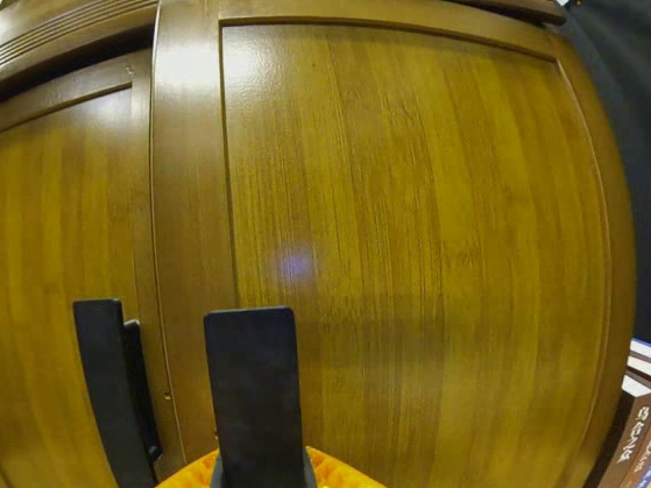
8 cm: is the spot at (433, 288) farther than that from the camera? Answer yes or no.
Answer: Yes
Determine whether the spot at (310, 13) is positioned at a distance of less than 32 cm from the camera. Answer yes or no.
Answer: Yes
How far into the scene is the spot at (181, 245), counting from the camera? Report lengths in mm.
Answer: About 157 mm from the camera.
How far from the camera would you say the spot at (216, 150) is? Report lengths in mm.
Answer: The camera is 164 mm from the spot at (216, 150).
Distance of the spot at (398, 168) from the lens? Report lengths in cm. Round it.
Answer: The spot at (398, 168) sits about 18 cm away.
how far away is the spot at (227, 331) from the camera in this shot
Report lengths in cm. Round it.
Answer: Somewhere near 11 cm.
